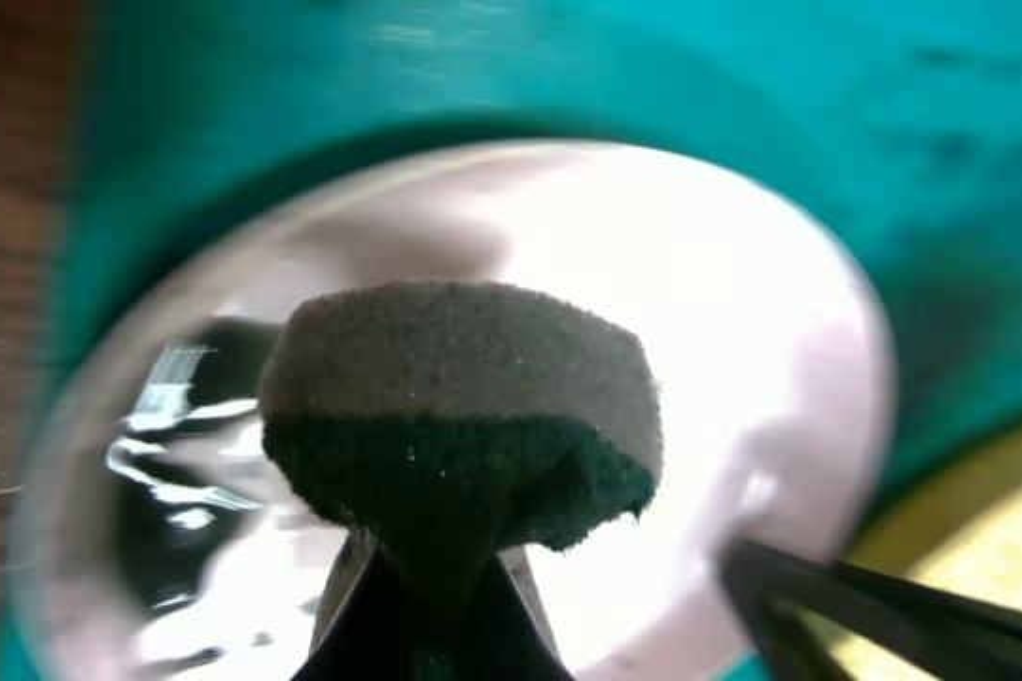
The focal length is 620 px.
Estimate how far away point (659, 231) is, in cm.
12.4
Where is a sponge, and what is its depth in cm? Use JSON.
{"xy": [457, 396], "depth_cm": 7.0}
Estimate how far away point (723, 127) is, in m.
0.12
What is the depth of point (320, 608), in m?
0.15
